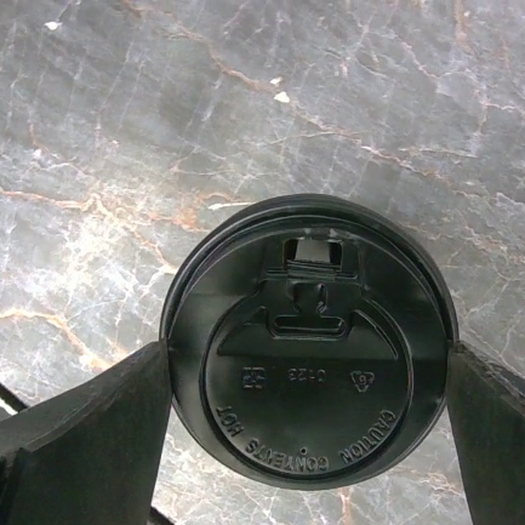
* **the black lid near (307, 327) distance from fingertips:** 8 millimeters
